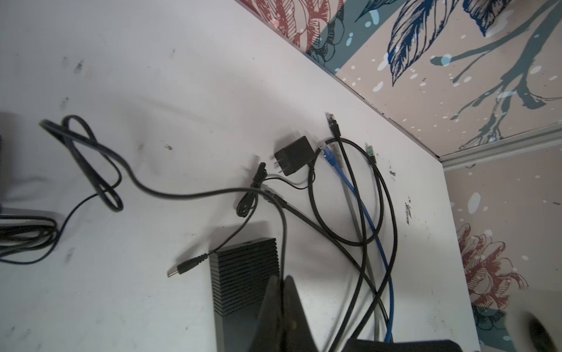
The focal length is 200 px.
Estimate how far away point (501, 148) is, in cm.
61.0
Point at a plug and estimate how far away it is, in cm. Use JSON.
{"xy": [295, 155], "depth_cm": 27.0}
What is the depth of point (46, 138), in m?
0.156
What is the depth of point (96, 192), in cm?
16.5
